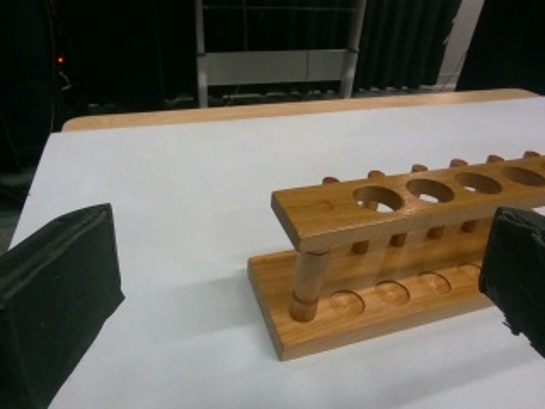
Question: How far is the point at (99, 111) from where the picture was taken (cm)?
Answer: Approx. 192.3 cm.

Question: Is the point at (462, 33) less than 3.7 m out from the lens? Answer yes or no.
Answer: Yes.

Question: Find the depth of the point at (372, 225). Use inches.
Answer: Approx. 6.2 in.

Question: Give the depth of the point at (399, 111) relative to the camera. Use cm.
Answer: Approx. 51.6 cm.

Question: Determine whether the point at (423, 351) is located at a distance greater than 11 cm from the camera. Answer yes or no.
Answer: Yes.

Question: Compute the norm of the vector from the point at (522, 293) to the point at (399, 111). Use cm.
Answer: Approx. 47.8 cm.

